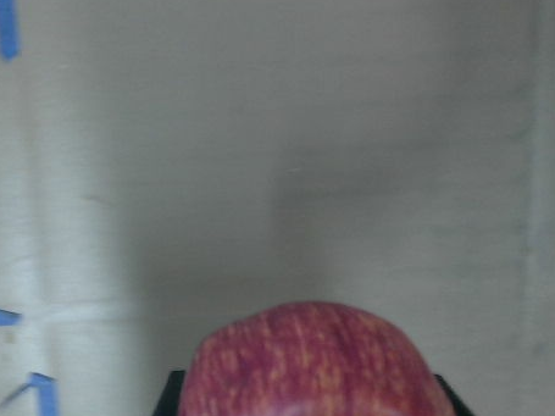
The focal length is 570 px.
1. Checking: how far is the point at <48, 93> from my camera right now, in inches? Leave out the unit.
10.1
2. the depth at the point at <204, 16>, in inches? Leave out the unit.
10.0
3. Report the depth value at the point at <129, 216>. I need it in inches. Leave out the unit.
10.6
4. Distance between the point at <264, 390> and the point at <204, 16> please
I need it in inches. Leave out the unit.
7.5
